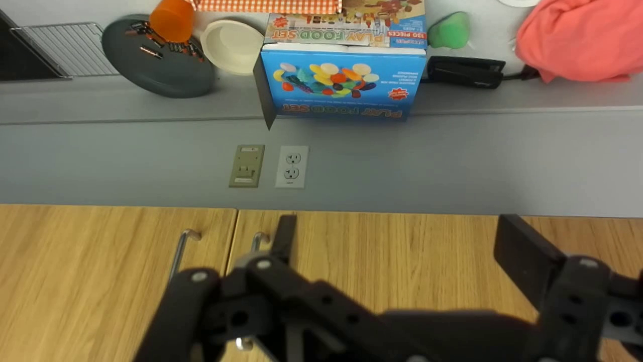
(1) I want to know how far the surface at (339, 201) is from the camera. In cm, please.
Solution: 78.6 cm
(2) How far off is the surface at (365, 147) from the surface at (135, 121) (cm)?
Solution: 61.9 cm
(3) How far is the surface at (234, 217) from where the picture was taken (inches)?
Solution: 16.0 in
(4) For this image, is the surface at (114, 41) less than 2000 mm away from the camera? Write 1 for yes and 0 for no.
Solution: 1
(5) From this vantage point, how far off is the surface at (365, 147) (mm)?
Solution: 831 mm
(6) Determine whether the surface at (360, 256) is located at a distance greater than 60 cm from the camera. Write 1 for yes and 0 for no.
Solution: 0
